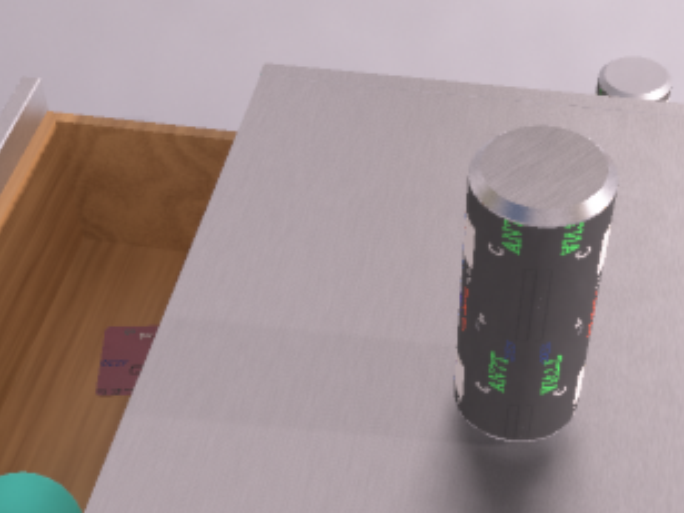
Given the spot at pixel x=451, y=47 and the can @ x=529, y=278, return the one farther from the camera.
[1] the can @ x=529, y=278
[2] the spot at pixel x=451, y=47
[2] the spot at pixel x=451, y=47

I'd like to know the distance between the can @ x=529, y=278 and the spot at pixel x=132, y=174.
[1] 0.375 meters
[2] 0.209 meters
[1] 0.375 meters

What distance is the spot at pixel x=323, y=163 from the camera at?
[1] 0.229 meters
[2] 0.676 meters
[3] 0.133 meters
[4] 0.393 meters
[2] 0.676 meters

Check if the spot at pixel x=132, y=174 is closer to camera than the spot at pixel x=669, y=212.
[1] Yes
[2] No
[2] No

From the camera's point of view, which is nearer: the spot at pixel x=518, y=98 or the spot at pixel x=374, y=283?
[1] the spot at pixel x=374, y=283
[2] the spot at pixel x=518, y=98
[1] the spot at pixel x=374, y=283

